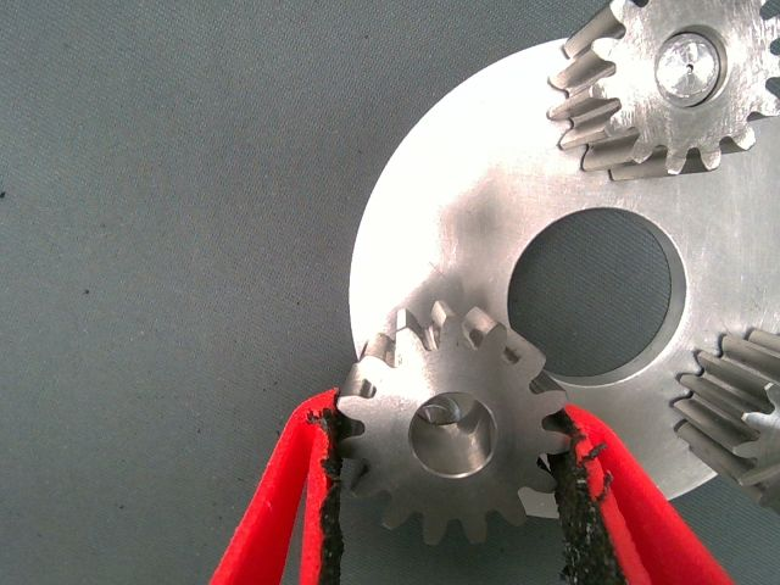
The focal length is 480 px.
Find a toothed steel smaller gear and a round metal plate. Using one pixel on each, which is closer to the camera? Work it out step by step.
Toothed steel smaller gear: pixel (472, 460), depth ≈ 8.7 cm
Round metal plate: pixel (480, 177), depth ≈ 12.7 cm
Comparison: 8.7 < 12.7
Answer: toothed steel smaller gear
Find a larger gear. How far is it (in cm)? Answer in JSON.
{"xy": [664, 78], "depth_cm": 10.0}
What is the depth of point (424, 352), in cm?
8.2
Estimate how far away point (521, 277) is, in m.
0.140
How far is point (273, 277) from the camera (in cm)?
13.8
